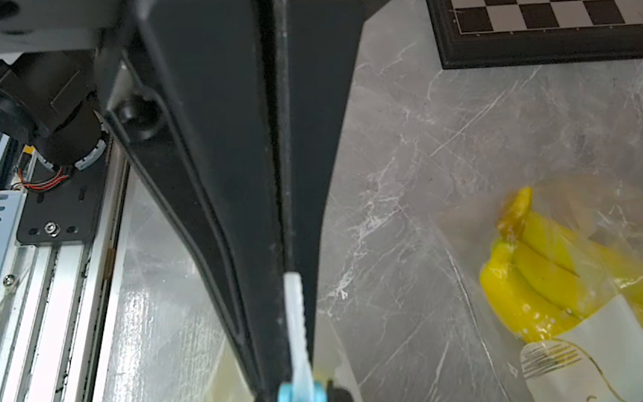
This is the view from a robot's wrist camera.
<question>Am I right that the surface at [266, 299] is closer to the camera than the surface at [17, 5], or not?</question>
<answer>no</answer>
<question>So how far away from us is the zip strip near [295, 315] in this picture? Give it in inches.</question>
<answer>roughly 3.8 in</answer>
<question>depth from camera for the surface at [89, 142]
Give it in inches.</question>
<answer>roughly 18.8 in</answer>
<question>Check whether the distance from the camera to the surface at [308, 267] is below 2.2 in.</question>
<answer>no</answer>
<question>Does the gap between the lens and the surface at [447, 255] exceed 10 in?</question>
<answer>yes</answer>
<question>How far away does the surface at [178, 377] sit from the point where this was shot? Give it in inches.</question>
<answer>roughly 16.6 in</answer>
